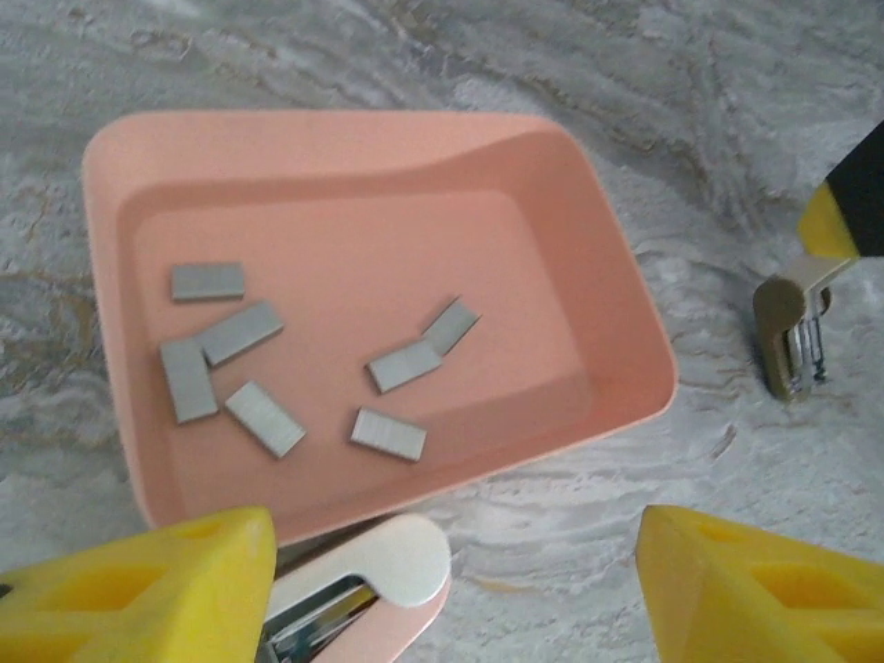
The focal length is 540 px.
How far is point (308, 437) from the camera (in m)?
0.185
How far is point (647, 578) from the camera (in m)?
0.089
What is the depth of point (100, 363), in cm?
17.1
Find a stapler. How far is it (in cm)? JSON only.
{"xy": [372, 594], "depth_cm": 15.5}
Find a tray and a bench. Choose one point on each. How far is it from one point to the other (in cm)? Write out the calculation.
Tray: at (346, 125), depth ≈ 19.1 cm
Bench: at (691, 83), depth ≈ 36.5 cm
Gap across the image ≈ 22.3 cm
Depth gap = 36.5 − 19.1 = 17.4 cm
Straight-line distance = √(gap across the image² + depth gap²) = √(22.3² + 17.4²) = 28.3 cm
